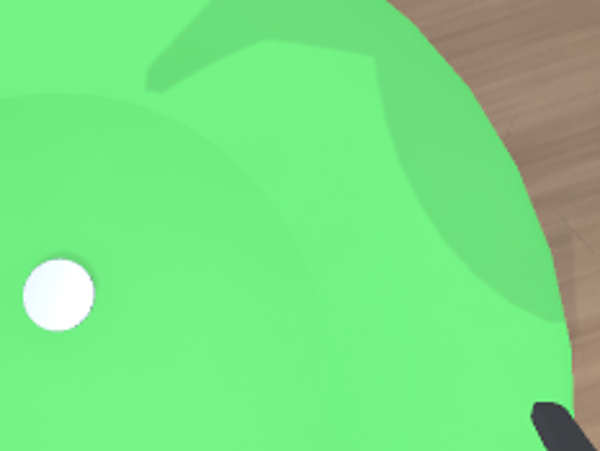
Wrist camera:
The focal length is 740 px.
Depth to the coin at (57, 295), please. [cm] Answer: 18.6
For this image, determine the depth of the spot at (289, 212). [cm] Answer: 19.6
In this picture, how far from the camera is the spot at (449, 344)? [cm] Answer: 18.6
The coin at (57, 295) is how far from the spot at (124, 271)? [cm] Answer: 1.8
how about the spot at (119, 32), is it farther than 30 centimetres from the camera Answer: No.
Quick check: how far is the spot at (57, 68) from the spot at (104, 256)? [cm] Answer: 5.4
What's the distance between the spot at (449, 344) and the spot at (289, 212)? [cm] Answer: 5.1
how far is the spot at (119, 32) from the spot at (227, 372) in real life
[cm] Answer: 9.5
